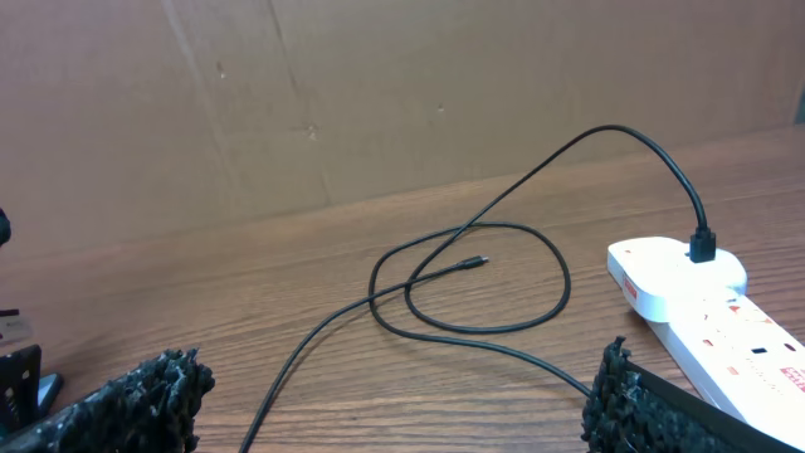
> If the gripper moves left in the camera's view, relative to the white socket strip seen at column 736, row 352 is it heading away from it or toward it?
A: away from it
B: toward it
A
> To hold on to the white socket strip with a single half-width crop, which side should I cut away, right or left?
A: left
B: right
A
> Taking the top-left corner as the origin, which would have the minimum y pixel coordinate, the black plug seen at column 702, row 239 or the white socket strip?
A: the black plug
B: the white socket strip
A
